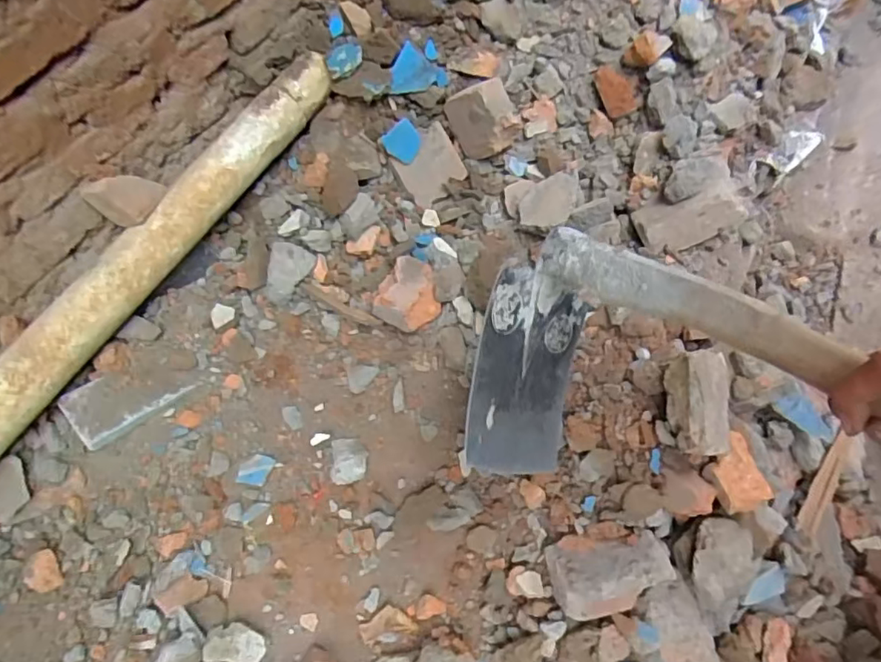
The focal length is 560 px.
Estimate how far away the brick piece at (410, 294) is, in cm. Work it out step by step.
Opposite edges: (406, 255), (406, 332)
Physical span ≈ 12.0 cm
Span in the image = 332 - 255 = 77 px
Distance from the camera = focal length × physical span / span in the image = 560 × 12.0 / 77 = 87.3 cm
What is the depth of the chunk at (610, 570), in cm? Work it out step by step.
Opposite edges: (551, 585), (669, 553)
Physical span ≈ 13.9 cm
Span in the image = √((669 - 551)² + (585 - 553)²) = 122 px
Distance from the camera = focal length × physical span / span in the image = 560 × 13.9 / 122 = 63.8 cm
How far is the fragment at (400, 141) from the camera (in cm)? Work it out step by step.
Opposite edges: (388, 130), (415, 157)
Physical span ≈ 6.1 cm
Span in the image = √((415 - 388)² + (157 - 130)²) = 38 px
Distance from the camera = focal length × physical span / span in the image = 560 × 6.1 / 38 = 89.9 cm
